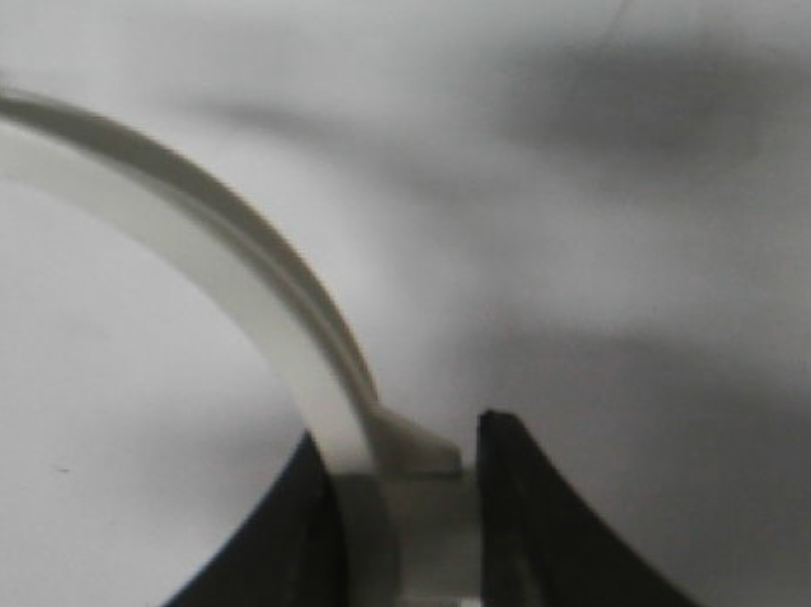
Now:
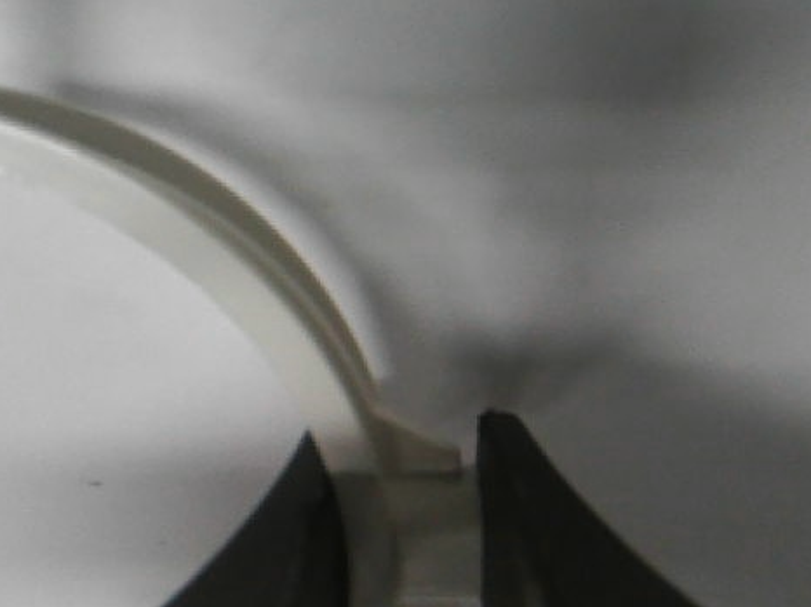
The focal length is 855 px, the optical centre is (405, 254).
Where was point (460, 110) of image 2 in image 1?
[366, 194]
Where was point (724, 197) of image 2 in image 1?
[569, 276]
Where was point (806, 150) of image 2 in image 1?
[633, 244]
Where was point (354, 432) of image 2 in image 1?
moved
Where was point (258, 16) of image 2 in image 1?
[213, 111]
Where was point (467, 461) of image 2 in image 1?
on the gripper
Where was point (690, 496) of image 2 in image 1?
hidden
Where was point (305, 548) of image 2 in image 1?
on the gripper
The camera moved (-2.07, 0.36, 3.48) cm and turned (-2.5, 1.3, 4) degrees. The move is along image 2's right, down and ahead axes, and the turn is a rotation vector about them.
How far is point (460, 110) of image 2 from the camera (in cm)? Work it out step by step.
Match in image 1: (366, 194)
Lens distortion: small
With the camera's turn undone = (366, 194) rotated by (2.5, -1.3, -4) degrees = (341, 160)
Parallax in x = 341 − 460 = -119 px
Pixels from centre = 341 − 405 = -64 px
Depth = (focal length × move right − pixels from centre × move ahead) / parallax = (855 × (-2.07) − (-64) × 3.48) / (-119) = (-1769.85 − (-222.72)) / (-119) = -1547.13 / (-119) = 13.0 cm
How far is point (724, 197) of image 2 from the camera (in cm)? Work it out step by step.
Match in image 1: (569, 276)
Lens distortion: small
With the camera's turn undone = (569, 276) rotated by (2.5, -1.3, -4) degrees = (549, 228)
Parallax in x = 549 − 724 = -175 px
Pixels from centre = 549 − 405 = 144 px
Depth = (focal length × move right − pixels from centre × move ahead) / parallax = (855 × (-2.07) − 144 × 3.48) / (-175) = (-1769.85 − 501.12) / (-175) = -2270.97 / (-175) = 13.0 cm
